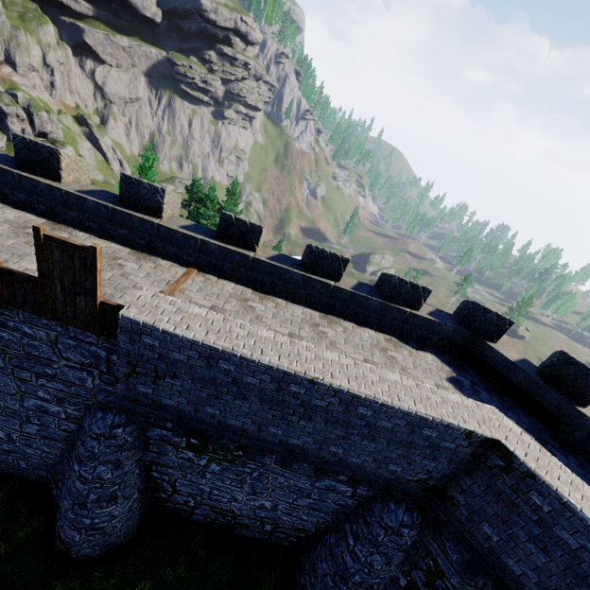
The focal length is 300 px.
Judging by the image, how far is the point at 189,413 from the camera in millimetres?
7018

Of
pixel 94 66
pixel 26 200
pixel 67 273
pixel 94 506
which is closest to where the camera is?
pixel 67 273

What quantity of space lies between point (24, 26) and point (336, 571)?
290 feet

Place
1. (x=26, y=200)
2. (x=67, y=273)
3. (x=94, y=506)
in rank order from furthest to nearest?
(x=26, y=200), (x=94, y=506), (x=67, y=273)

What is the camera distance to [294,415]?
6.67m

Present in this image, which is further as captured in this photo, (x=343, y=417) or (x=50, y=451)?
(x=50, y=451)

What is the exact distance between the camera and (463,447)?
261 inches

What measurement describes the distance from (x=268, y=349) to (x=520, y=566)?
23.1 feet

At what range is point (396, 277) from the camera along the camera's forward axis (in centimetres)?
948

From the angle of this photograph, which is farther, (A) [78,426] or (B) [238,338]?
(A) [78,426]

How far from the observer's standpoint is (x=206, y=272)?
9601mm

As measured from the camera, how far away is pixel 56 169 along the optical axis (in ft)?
28.6

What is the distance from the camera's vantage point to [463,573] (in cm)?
765

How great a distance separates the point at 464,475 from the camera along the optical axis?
7.02 m

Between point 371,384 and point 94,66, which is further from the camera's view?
point 94,66

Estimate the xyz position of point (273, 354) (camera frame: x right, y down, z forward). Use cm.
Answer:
(-43, 121, 618)

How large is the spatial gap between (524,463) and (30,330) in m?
10.9

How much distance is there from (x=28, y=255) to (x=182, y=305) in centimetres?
456

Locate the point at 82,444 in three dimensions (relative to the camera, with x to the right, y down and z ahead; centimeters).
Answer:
(-557, 394, 799)

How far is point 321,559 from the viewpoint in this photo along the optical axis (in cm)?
955

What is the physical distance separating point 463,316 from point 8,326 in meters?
12.6

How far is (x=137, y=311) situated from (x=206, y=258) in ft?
12.7

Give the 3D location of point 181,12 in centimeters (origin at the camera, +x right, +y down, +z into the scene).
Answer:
(-2578, -6398, 6836)
